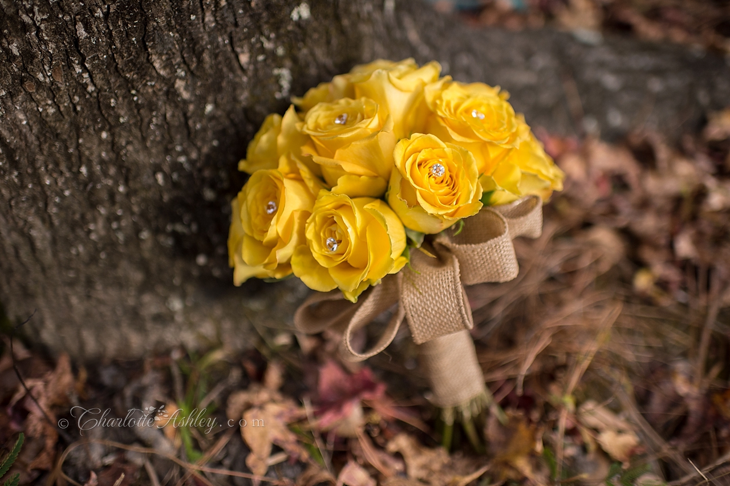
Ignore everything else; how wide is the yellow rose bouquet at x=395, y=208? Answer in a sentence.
The width across the yellow rose bouquet at x=395, y=208 works out to 21.4 cm.
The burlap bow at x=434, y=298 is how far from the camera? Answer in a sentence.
From the lens, the burlap bow at x=434, y=298 is about 32.7 cm away.
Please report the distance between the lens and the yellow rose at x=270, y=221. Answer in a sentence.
Relative to the camera, the yellow rose at x=270, y=221 sits at a depth of 32.2 cm.
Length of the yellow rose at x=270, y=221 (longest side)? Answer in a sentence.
Taking its longest dimension, the yellow rose at x=270, y=221 measures about 8.1 cm.
